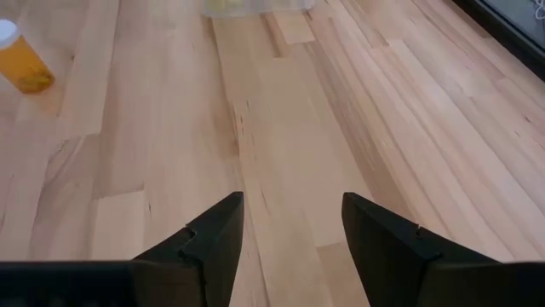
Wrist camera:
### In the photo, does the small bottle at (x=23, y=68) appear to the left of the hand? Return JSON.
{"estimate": true}

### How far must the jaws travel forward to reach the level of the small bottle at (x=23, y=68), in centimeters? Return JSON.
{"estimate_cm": 22.2}

